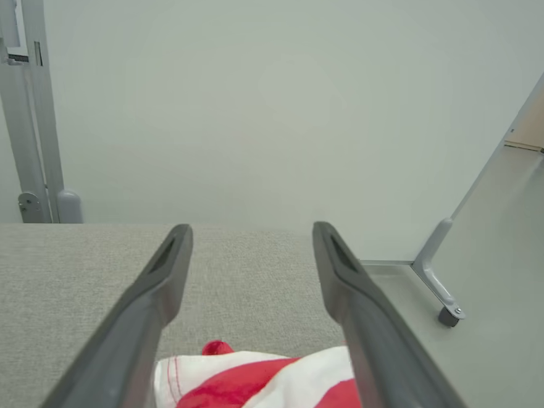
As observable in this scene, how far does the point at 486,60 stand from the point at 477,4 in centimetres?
12.8

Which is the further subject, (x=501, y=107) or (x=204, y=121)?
(x=501, y=107)

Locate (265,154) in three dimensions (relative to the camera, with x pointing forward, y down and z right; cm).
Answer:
(65.7, -10.6, -1.4)

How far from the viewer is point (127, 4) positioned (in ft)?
1.45

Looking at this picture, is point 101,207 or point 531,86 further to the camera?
point 531,86

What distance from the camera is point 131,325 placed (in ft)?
0.21

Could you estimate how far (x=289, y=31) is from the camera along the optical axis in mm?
541

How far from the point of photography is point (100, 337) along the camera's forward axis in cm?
6.1

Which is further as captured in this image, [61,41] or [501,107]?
[501,107]

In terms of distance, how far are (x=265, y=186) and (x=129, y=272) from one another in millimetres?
452

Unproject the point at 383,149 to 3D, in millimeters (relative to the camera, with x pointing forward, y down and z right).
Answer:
(745, -129, 260)

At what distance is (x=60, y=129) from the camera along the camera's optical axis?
505mm

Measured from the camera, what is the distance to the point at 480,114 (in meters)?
0.78

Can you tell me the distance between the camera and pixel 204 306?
0.27 meters

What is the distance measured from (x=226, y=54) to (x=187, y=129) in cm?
15.2

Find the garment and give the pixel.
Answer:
[253, 391]

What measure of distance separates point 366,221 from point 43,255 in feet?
2.50

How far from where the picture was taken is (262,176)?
2.242 ft
